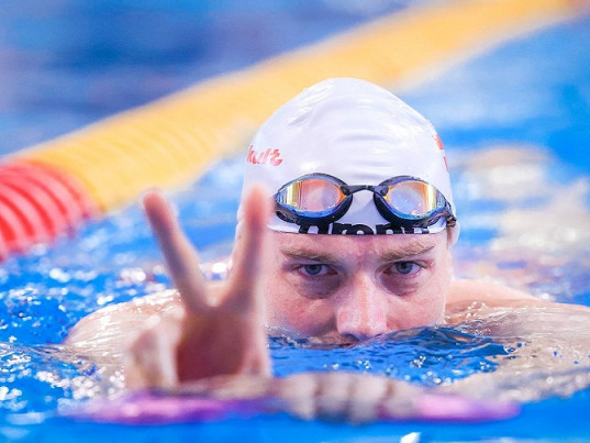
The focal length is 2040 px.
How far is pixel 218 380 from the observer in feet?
11.9

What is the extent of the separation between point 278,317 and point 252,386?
4.56 ft

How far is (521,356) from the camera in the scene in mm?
5013

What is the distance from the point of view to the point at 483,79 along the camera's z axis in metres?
17.6

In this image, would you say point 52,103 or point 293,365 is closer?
point 293,365

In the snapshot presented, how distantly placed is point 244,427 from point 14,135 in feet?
32.5

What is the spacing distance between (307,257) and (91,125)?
8439mm

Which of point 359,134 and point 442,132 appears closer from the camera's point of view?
point 359,134

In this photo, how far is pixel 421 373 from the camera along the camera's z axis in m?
4.77

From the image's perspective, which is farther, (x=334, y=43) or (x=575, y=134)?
(x=334, y=43)

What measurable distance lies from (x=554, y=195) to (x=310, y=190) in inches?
238

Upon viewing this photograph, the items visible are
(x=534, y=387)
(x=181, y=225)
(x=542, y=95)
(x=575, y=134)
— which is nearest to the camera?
(x=534, y=387)

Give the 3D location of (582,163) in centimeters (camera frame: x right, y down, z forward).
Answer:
(177, -36, 1254)

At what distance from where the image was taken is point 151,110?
13812 millimetres

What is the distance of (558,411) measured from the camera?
4559mm

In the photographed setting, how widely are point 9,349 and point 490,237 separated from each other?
15.0 ft

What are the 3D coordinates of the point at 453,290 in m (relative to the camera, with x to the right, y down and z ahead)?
(0.52, 0.23, 6.70)

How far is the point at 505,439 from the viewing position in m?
4.27

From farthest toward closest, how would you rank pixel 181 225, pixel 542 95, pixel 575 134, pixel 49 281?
1. pixel 542 95
2. pixel 575 134
3. pixel 181 225
4. pixel 49 281

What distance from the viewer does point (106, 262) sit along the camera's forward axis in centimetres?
868

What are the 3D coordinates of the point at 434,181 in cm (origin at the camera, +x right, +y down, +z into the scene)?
(38, -11, 559)

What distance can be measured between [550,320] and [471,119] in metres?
9.43

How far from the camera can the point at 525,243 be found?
30.1ft
